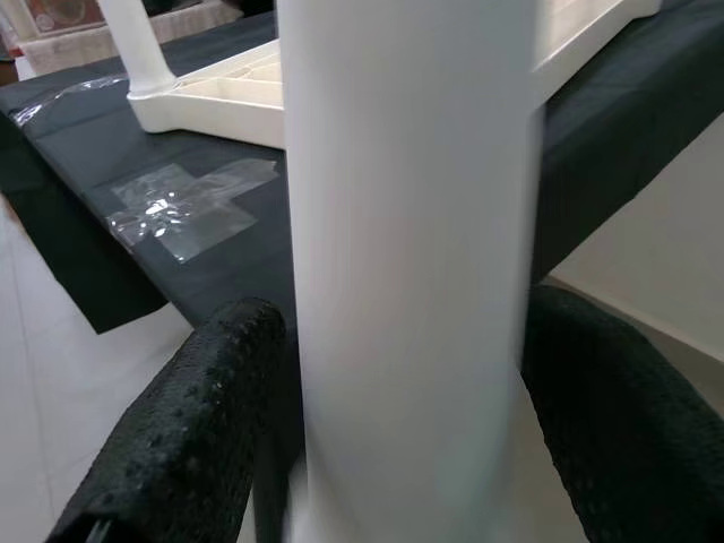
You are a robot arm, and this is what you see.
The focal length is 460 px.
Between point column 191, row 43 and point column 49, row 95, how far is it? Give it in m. 0.244 metres or so.
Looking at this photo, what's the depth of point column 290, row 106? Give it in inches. 2.7 inches, roughly.
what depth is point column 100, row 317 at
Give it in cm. 93.5 centimetres, roughly.
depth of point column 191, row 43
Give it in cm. Roughly 78.2 centimetres from the viewpoint.
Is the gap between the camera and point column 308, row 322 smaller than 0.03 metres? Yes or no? No.
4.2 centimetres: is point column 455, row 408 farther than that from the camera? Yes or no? Yes.
